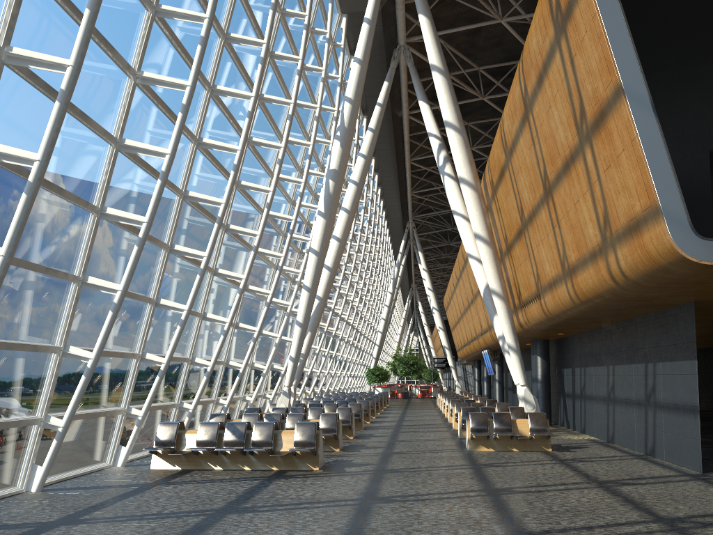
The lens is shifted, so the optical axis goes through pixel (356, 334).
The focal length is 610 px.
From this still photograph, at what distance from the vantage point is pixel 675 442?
11793 millimetres

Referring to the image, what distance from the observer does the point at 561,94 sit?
389 inches

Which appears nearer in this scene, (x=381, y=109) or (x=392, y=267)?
(x=381, y=109)

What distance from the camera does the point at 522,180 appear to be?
13765 mm

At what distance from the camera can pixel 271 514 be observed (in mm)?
7699

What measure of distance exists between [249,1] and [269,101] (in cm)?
230

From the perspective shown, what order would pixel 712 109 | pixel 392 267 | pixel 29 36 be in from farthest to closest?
pixel 392 267 > pixel 712 109 > pixel 29 36

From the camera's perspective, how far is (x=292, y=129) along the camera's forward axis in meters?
18.7

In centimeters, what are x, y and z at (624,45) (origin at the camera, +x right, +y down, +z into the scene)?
(339, -365, 777)

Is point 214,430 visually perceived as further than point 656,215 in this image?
Yes

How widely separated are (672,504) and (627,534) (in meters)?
2.00

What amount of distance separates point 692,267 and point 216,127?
387 inches

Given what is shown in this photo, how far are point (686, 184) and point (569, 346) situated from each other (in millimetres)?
7653

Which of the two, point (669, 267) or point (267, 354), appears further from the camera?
point (267, 354)

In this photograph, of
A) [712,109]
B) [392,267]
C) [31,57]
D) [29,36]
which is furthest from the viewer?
[392,267]

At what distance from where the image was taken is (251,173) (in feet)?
52.7

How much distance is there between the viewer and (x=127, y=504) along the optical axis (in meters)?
8.40

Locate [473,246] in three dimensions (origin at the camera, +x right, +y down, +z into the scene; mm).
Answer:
(3983, -3001, 20962)

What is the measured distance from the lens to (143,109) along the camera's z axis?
10.3 metres

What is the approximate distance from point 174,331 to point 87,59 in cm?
637

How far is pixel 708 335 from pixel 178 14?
727 inches

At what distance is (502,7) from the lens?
85.3 feet

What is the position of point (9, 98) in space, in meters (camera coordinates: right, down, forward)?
(-4.14, -2.81, 7.32)
